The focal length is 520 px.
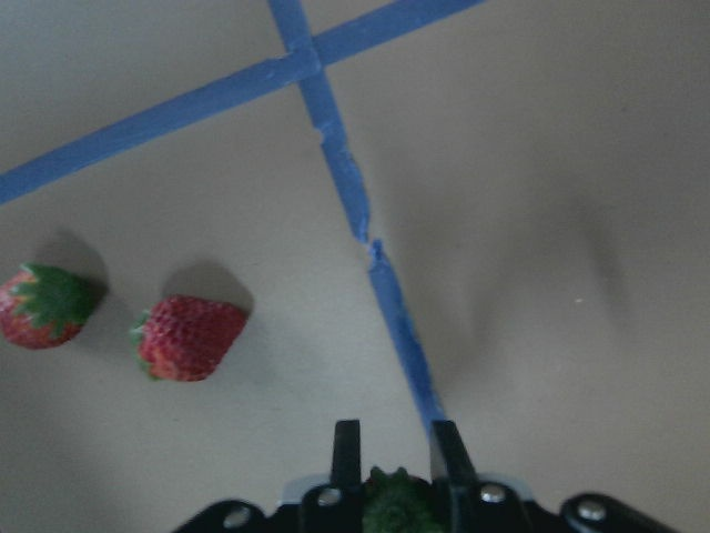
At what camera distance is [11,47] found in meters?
0.180

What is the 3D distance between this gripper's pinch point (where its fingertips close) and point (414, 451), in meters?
0.045

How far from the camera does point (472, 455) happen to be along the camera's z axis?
0.652 feet

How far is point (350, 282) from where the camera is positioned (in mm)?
186

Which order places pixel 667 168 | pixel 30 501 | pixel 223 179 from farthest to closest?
1. pixel 30 501
2. pixel 223 179
3. pixel 667 168

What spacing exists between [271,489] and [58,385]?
10.2cm

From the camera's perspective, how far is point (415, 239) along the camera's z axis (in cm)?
17.8

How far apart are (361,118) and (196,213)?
0.069 m

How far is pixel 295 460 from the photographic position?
0.212 metres

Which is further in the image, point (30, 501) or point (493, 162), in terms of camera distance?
point (30, 501)

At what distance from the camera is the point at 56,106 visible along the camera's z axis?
184 millimetres

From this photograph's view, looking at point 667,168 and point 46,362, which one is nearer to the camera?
point 667,168

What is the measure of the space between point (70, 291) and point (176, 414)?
6.6 cm

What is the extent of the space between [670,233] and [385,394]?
4.40 inches

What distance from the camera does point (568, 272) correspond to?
17.3cm

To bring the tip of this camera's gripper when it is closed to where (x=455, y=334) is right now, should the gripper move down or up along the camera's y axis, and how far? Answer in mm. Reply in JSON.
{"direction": "up", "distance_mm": 34}

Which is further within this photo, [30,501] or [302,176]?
[30,501]

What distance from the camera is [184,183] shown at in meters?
0.185

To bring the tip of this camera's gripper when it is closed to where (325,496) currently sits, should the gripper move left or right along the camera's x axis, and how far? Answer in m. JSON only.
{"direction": "left", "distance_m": 0.019}

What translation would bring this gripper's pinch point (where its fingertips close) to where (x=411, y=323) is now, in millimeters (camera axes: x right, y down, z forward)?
(8, -38, 26)

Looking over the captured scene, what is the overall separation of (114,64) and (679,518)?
26.3cm

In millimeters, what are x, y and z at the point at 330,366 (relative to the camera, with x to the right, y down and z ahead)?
(-10, 38, 197)

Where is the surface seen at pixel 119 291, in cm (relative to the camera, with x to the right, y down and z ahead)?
(-9.4, 0.9, 20.3)

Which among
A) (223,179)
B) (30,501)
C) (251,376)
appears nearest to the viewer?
(223,179)

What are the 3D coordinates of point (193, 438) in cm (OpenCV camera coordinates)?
(-6.9, 7.2, 21.7)

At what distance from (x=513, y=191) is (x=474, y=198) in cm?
1.2

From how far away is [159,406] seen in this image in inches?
8.50
